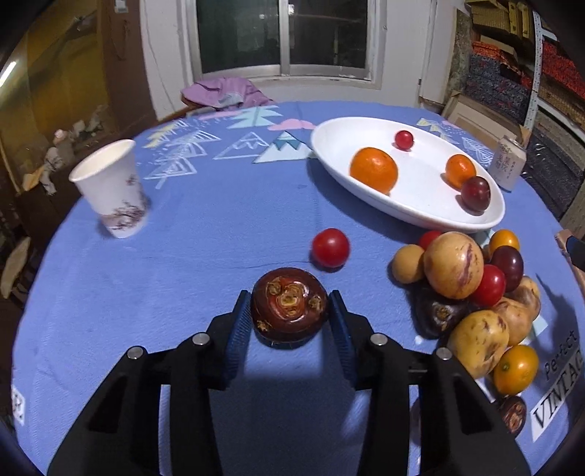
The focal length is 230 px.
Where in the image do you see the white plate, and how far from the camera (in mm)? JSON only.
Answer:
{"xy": [331, 147], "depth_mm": 259}

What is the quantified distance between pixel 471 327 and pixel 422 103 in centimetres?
162.9

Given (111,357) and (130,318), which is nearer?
(111,357)

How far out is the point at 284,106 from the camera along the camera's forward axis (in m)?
0.436

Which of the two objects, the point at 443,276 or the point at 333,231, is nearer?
the point at 443,276

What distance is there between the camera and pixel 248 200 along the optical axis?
0.719 ft

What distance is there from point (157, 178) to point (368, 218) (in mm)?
273

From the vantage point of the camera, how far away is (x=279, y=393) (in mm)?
105

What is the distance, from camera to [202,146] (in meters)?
0.322

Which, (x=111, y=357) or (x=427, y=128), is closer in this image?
(x=111, y=357)

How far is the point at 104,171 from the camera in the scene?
134mm

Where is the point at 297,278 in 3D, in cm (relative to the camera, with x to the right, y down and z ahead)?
(0.4, 2.0, 11.6)

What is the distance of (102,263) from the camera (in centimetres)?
16.3

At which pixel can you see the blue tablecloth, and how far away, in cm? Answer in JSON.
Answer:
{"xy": [219, 227], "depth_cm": 19.4}

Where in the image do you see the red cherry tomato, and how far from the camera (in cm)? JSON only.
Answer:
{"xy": [330, 247], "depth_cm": 14.8}

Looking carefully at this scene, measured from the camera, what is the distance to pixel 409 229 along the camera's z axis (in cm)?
18.8

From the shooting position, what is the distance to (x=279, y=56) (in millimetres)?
1018

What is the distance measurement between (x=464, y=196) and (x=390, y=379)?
236 millimetres

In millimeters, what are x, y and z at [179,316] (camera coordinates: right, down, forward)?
(-75, 51, 135)

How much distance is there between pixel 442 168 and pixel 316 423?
34.2cm
